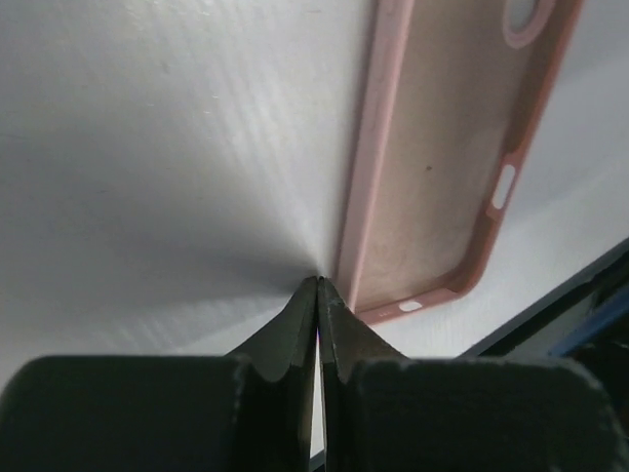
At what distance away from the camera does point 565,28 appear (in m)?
0.14

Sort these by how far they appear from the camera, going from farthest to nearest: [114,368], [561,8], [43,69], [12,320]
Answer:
[561,8] > [12,320] > [43,69] > [114,368]

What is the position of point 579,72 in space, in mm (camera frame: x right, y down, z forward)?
(107, -66, 159)

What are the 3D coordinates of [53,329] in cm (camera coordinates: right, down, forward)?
(-6.9, 2.5, 10.6)

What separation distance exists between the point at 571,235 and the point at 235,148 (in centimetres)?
21.7

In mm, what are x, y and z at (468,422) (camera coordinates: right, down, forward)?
(12, 14, 30)

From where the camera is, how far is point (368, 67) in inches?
4.40

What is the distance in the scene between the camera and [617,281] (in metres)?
0.32

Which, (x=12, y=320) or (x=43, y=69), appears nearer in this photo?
(x=43, y=69)

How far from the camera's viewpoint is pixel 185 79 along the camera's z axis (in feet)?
0.30

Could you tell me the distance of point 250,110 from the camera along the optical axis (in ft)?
0.33

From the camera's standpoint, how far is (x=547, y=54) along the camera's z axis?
0.14 m

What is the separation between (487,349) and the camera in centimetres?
26.6

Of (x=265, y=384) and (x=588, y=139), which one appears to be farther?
(x=588, y=139)

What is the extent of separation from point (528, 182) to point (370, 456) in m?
0.18

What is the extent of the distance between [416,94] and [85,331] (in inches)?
4.68

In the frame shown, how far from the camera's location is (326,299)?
0.12 metres

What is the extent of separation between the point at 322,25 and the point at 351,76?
16 millimetres

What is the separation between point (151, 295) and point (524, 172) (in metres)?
0.16

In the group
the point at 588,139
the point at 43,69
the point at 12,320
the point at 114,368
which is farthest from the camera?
the point at 588,139

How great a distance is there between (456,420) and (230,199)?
0.09 m

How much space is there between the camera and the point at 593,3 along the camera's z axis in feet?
0.47

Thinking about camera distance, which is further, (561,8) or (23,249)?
(561,8)
